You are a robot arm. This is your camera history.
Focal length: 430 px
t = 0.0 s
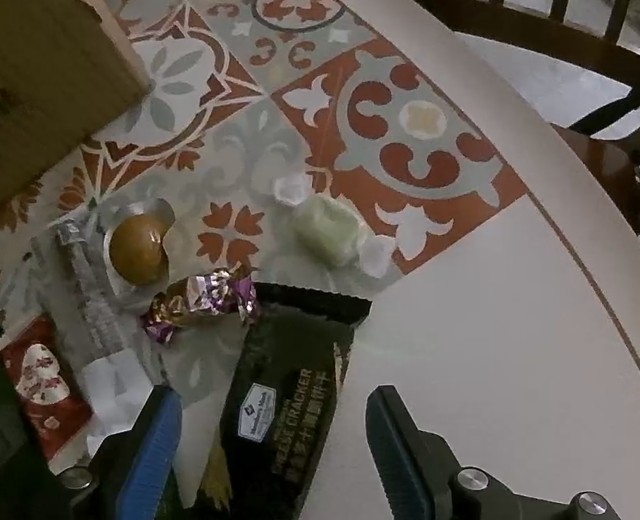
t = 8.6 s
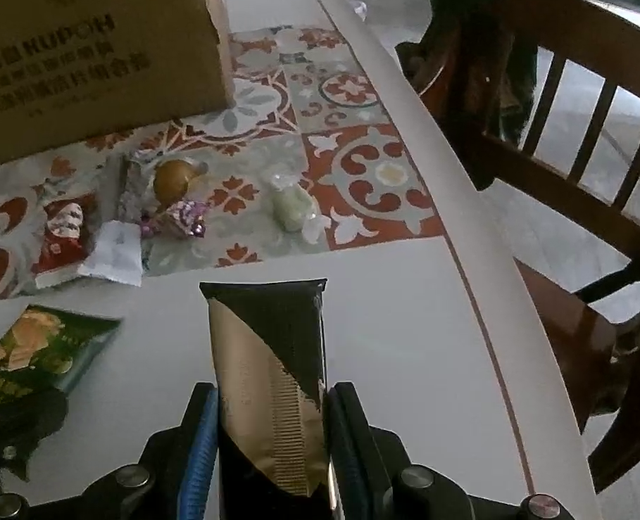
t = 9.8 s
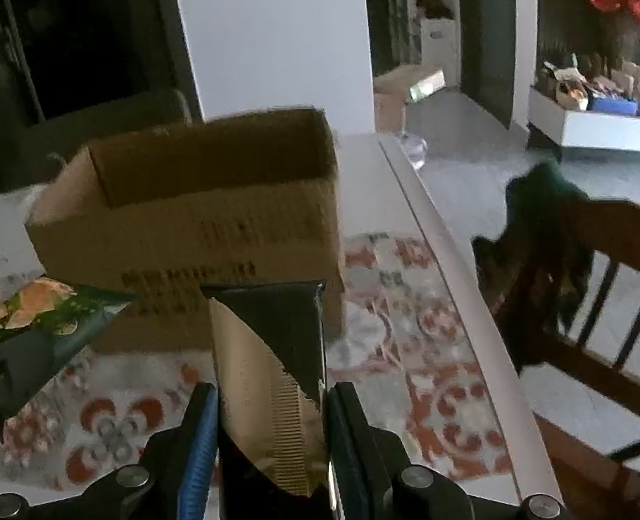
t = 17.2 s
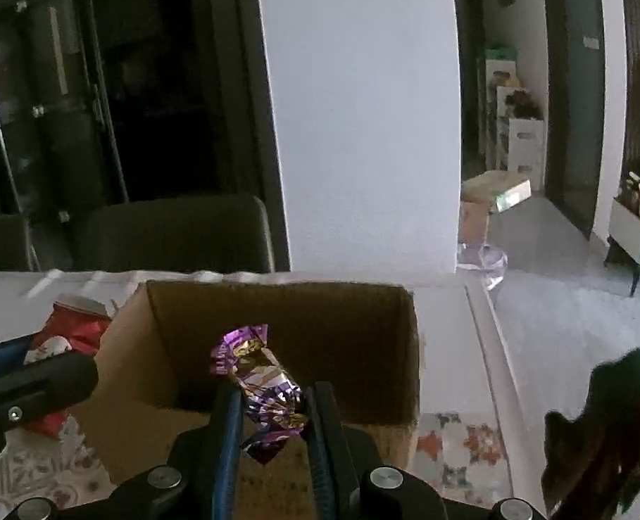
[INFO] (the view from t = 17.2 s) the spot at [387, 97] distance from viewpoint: 127.0 cm
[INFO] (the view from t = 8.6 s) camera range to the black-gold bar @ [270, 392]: 11.5 cm
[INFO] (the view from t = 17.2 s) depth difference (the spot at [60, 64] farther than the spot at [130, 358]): 109.0 cm
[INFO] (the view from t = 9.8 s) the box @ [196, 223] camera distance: 27.3 cm
